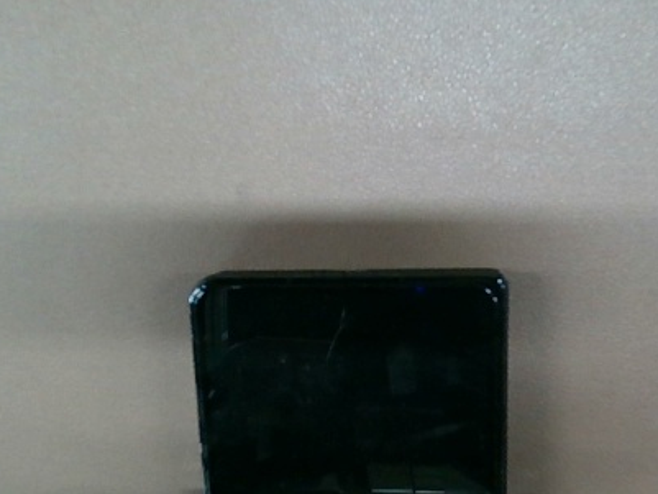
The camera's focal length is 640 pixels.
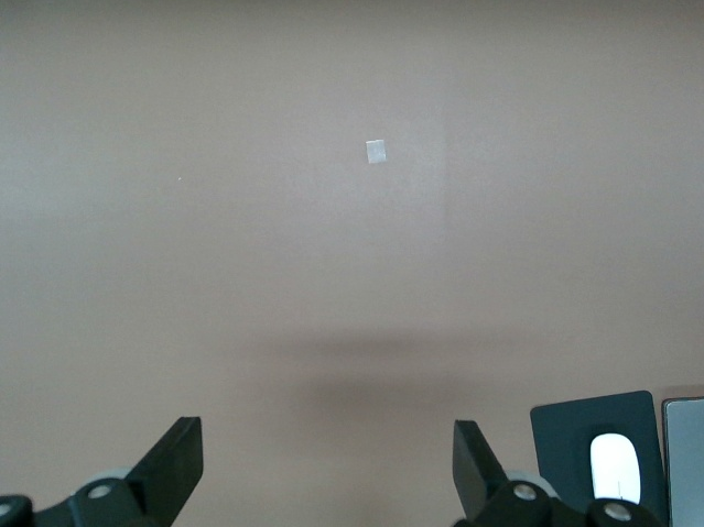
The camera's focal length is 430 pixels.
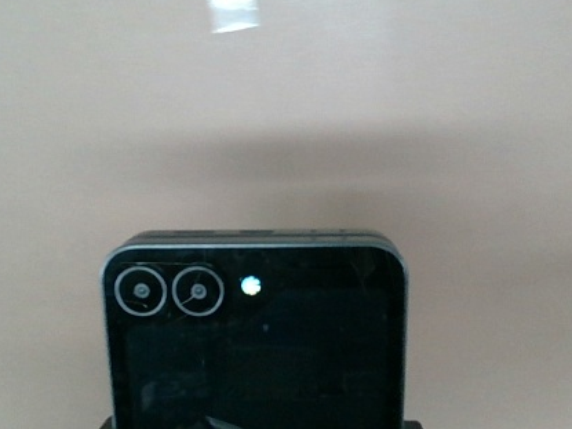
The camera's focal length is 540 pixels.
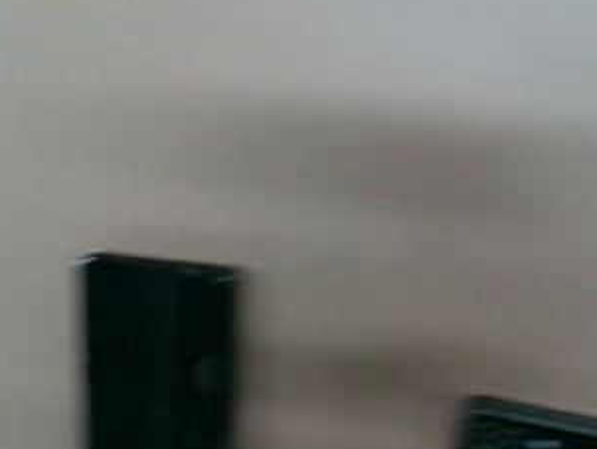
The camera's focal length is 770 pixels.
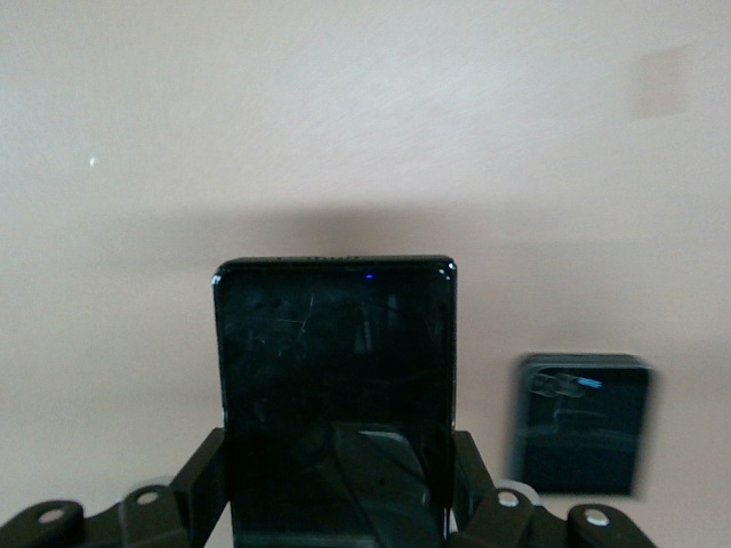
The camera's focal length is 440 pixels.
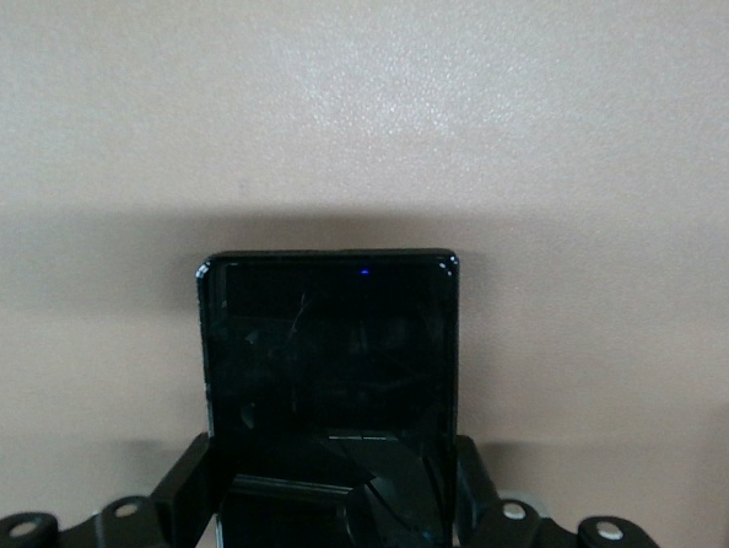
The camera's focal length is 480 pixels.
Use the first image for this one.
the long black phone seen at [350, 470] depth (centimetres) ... 14
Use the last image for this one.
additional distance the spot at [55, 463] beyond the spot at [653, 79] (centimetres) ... 2
